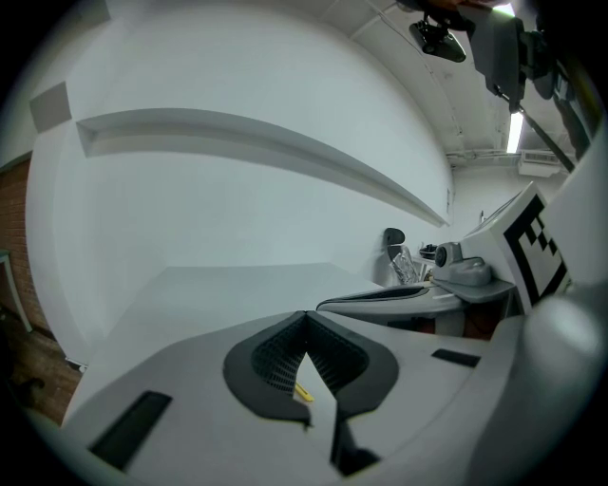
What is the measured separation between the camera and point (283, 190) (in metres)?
0.757

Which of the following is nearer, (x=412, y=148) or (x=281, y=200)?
(x=281, y=200)

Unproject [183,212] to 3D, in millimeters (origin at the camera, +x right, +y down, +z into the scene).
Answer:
(-554, -143, 540)

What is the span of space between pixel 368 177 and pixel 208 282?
126.5 centimetres

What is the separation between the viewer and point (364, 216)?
1101 mm

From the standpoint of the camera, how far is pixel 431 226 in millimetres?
2062

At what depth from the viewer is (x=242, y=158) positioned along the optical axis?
2.048ft

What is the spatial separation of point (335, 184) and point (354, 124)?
0.428 m

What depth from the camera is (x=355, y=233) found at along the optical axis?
1.079 meters

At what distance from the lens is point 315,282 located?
633 millimetres

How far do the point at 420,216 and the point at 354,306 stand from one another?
2.342 m

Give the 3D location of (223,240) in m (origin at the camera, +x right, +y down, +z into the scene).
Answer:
(-0.396, -0.011, 0.652)

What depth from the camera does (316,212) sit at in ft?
2.887

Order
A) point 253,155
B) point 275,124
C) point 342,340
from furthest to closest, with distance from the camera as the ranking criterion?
point 253,155, point 275,124, point 342,340

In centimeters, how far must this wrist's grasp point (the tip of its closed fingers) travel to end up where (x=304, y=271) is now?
66.5

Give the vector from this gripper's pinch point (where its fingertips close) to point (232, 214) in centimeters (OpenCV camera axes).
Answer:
(-36.0, -19.1, 54.3)

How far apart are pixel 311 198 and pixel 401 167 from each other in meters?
0.968

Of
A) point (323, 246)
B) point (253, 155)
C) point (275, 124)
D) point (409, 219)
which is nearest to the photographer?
point (275, 124)

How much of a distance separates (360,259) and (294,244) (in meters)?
0.640

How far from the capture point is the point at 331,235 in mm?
964

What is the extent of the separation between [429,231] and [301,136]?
2653mm

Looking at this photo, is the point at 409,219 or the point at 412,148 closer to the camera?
the point at 412,148

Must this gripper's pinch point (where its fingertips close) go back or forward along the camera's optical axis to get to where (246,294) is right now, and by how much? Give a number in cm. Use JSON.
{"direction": "forward", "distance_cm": 35.3}

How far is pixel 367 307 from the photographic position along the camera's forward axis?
0.090m

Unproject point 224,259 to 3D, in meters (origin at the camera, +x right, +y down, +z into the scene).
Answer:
(-0.401, 0.085, 0.668)

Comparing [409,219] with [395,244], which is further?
[409,219]

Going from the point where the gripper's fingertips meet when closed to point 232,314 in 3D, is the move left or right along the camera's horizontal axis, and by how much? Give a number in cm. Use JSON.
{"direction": "left", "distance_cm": 20.7}
